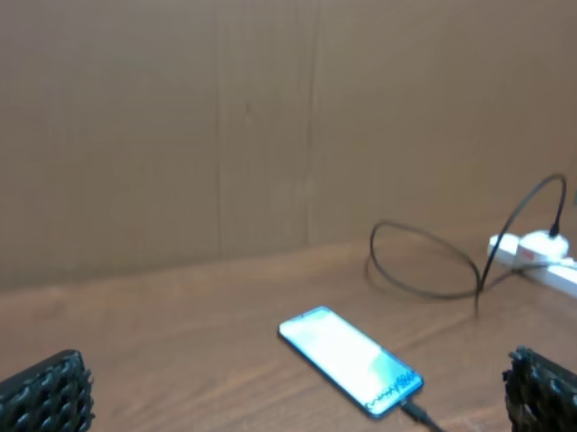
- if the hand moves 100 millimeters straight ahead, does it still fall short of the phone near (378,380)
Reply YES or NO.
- YES
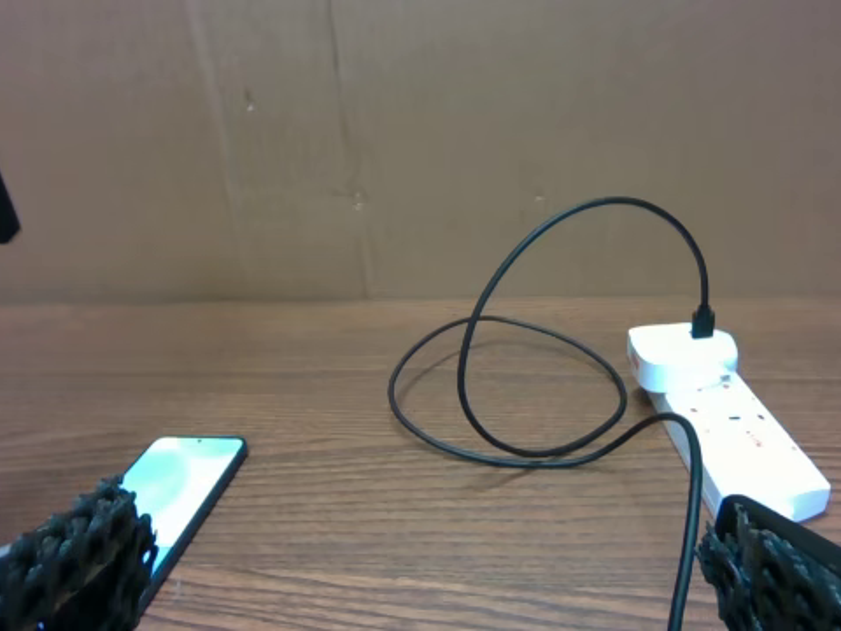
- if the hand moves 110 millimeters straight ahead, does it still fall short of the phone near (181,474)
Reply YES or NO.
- YES
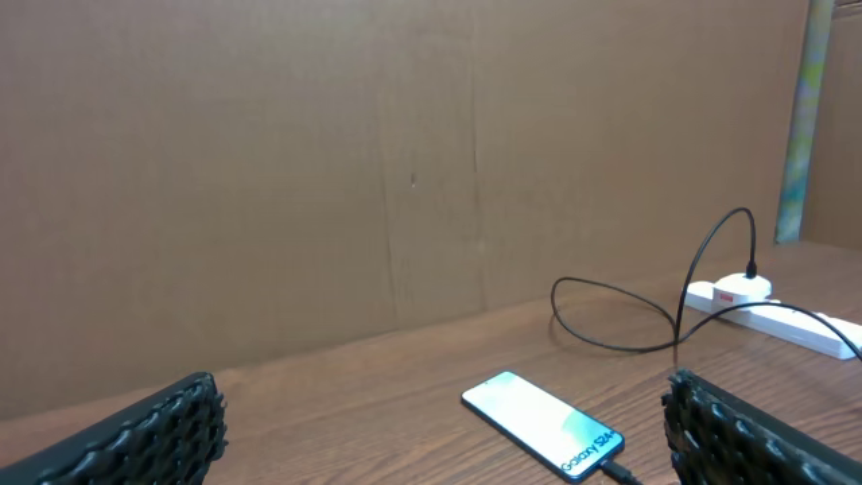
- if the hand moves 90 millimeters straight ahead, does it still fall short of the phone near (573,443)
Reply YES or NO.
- YES
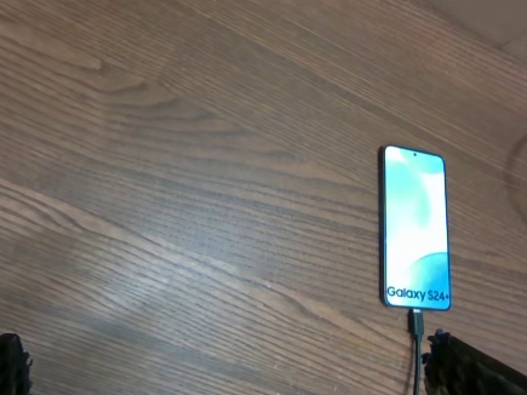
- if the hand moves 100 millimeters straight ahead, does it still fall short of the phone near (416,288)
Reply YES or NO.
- YES
